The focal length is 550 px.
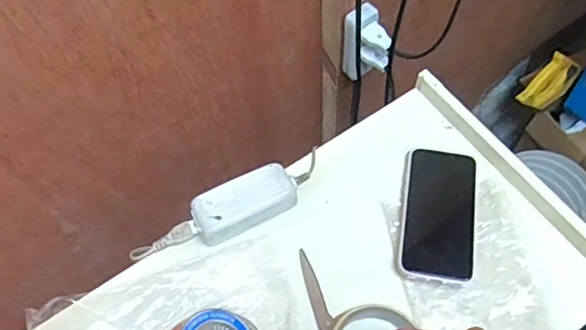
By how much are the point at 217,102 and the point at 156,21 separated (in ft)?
0.619

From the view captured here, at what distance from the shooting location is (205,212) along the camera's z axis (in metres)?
0.548

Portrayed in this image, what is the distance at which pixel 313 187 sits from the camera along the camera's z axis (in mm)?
587

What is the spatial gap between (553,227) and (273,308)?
295 mm

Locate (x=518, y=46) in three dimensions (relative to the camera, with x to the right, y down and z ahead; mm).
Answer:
(463, -244, 1139)

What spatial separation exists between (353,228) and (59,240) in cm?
41.8

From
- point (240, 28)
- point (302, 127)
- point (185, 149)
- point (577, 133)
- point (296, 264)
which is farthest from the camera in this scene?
point (577, 133)

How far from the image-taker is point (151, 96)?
653 mm

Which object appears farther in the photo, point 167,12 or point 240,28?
point 240,28

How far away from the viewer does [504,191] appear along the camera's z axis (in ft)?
1.875

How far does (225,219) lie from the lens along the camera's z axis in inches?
21.55

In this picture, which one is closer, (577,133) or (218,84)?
(218,84)

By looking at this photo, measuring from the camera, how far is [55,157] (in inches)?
24.62

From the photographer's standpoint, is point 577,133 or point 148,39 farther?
point 577,133

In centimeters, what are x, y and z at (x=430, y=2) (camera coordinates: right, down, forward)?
(19.8, -23.4, 79.8)

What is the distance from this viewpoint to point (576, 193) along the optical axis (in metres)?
1.177

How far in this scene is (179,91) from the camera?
26.73 inches

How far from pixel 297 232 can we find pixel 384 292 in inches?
4.14

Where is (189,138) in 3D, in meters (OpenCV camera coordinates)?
(-0.142, -0.036, 0.759)

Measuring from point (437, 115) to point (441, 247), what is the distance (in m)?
0.162

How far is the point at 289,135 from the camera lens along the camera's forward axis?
91.6 cm

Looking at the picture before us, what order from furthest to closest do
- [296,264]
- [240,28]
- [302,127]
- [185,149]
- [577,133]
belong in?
[577,133] > [302,127] > [185,149] > [240,28] > [296,264]

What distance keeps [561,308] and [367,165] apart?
0.752 ft
